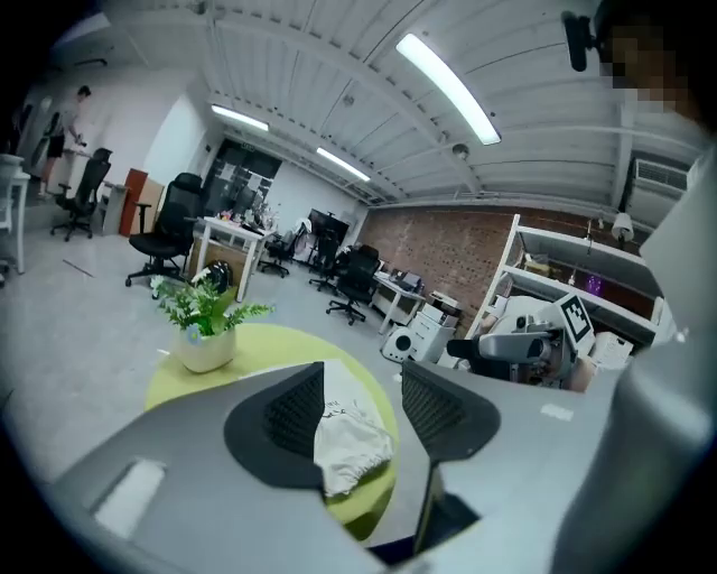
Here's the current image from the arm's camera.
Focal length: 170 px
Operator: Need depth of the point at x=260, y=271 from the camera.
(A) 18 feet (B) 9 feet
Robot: B
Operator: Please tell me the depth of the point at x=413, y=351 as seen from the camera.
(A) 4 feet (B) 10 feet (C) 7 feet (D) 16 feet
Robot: C
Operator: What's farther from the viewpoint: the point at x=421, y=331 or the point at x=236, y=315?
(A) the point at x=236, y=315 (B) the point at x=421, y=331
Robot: B
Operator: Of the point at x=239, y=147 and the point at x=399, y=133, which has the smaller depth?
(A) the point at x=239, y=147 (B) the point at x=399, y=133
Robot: B
